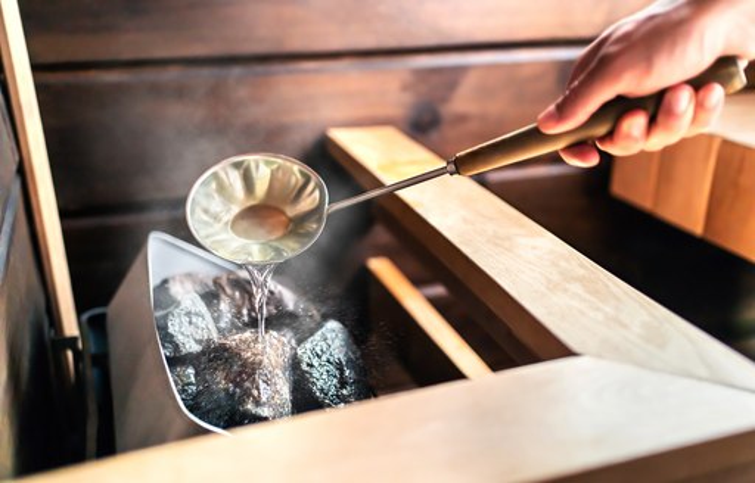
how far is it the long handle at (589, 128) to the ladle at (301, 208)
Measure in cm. 21.5 cm
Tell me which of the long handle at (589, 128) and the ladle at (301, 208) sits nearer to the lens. The long handle
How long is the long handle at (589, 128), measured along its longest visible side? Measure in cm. 18.2 cm
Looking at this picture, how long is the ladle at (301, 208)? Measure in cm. 38.7 cm
